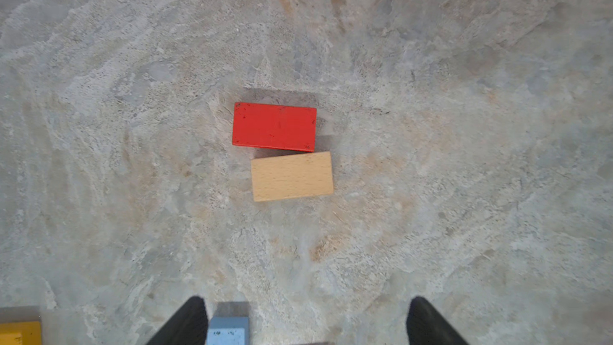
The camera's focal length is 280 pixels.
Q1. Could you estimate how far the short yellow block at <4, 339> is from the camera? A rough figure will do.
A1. 205 millimetres

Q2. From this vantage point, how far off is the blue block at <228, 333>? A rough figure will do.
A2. 206 millimetres

